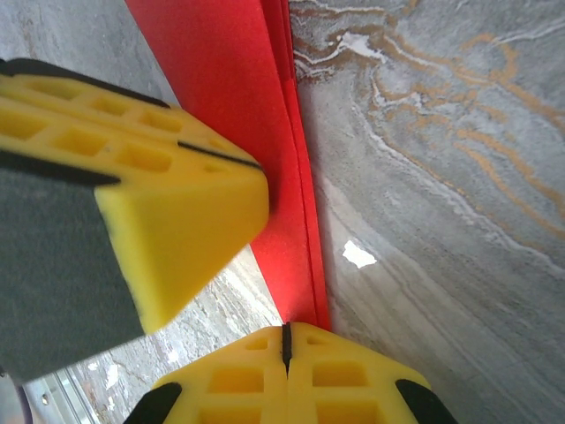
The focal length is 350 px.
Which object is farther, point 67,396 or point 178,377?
point 67,396

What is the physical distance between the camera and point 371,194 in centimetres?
7.5

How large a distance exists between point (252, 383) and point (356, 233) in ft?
0.129

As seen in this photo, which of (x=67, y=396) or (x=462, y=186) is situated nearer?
(x=462, y=186)

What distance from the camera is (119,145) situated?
0.068 m

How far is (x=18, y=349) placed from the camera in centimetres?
7.0

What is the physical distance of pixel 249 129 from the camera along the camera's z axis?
0.291ft

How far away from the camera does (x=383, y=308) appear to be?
0.253 feet

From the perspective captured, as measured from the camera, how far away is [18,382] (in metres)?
0.076

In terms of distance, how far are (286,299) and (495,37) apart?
0.073m

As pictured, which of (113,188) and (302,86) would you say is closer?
(113,188)

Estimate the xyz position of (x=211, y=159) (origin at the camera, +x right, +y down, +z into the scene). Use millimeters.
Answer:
(-16, -12, 78)

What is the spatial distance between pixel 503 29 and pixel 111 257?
0.076 m

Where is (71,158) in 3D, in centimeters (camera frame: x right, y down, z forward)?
(-3.7, -0.9, 5.9)

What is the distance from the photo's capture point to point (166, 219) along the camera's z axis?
6.3 centimetres

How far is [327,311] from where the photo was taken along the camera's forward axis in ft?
0.281
